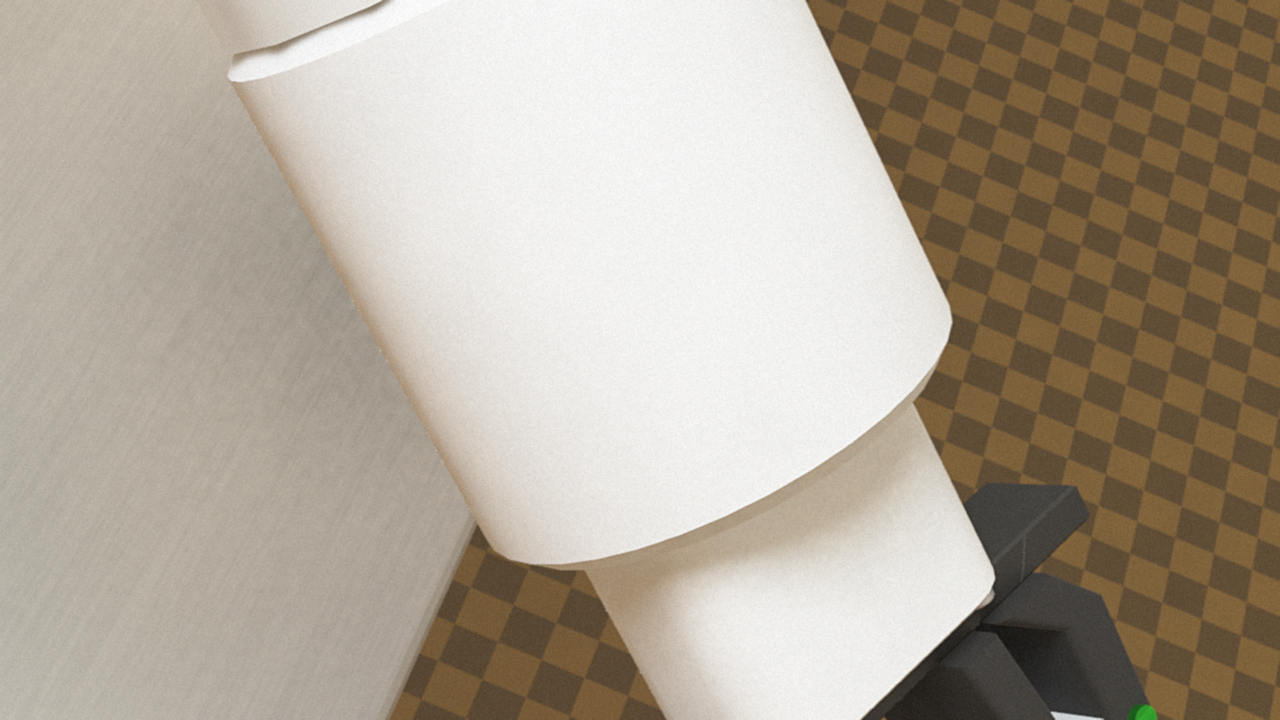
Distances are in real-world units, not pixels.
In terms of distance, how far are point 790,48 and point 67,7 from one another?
1.551 ft

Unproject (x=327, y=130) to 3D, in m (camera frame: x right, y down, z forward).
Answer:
(-0.036, -0.026, 0.271)

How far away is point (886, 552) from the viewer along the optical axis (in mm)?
308

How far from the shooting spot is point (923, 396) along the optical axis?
1769 mm

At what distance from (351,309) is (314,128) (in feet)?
1.304

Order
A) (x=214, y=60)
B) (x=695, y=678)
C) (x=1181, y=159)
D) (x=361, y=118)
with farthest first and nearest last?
(x=1181, y=159) > (x=214, y=60) > (x=695, y=678) > (x=361, y=118)

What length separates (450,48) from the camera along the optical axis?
26.1 centimetres

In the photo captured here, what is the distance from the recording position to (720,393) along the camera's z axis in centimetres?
27.4

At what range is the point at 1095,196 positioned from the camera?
1944mm

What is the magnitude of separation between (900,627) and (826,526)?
0.061ft

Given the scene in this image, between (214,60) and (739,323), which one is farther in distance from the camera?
(214,60)

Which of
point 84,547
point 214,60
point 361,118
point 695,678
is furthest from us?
point 214,60

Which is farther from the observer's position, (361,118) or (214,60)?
(214,60)

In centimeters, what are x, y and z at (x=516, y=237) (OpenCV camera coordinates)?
(-1.4, -1.4, 26.8)

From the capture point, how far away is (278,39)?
0.882 feet

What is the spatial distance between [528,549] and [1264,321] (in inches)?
66.78

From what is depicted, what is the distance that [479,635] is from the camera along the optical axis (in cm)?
155.1

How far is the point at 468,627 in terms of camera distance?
5.092 ft

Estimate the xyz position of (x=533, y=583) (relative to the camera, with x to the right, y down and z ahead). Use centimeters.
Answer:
(-7.2, 15.0, 158.5)

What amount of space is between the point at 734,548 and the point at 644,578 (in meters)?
0.013

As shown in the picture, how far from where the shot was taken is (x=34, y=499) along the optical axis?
0.605 meters

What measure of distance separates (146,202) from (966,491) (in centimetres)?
112.9

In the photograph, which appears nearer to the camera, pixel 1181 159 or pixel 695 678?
pixel 695 678
